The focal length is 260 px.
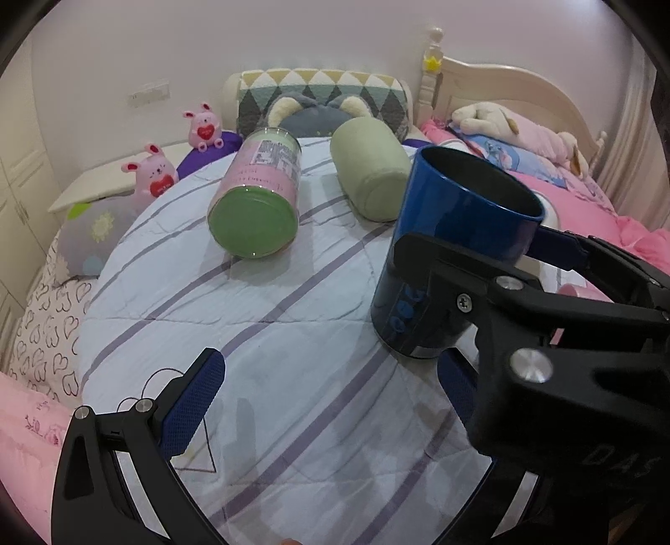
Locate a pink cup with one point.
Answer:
(582, 294)

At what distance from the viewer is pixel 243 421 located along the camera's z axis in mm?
113

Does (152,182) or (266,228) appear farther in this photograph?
(152,182)

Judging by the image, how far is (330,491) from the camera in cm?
9.2

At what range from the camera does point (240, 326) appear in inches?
5.92

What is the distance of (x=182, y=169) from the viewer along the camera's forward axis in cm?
58.8

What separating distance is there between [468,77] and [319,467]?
4.570ft

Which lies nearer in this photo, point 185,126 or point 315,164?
point 315,164

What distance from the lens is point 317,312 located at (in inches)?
6.42

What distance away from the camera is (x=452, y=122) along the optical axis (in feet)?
3.047

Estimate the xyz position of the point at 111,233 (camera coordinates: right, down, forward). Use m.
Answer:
(-0.728, -0.139, 0.625)

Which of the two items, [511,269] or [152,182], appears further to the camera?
[152,182]

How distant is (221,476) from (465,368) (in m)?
0.124

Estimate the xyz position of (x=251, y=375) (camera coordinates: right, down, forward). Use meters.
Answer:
(-0.043, 0.055, 0.131)

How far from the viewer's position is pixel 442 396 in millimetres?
128

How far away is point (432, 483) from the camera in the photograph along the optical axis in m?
0.094

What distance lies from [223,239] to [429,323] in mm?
143

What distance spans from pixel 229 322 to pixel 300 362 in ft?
0.170
